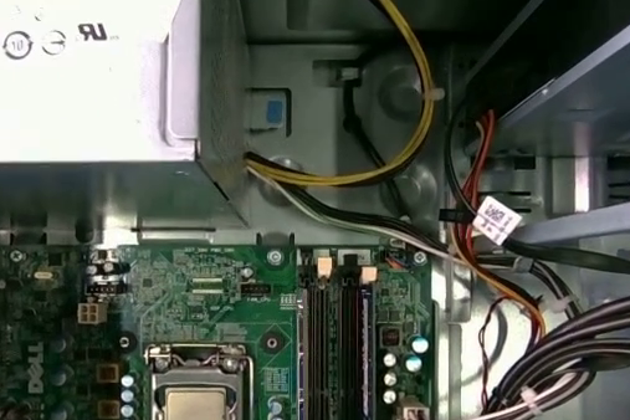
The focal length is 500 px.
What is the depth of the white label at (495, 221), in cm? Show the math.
Physical size ≈ 1.3 cm
Endpoints: (478, 210), (511, 232)
Size in pixels = √((511 − 478)² + (232 − 210)²) = 40 px
Depth = focal length × physical size / size in pixels = 500 × 1.3 / 40 = 16.2 cm
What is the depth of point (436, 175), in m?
0.257
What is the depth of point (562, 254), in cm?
17.2
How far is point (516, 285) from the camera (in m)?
0.230
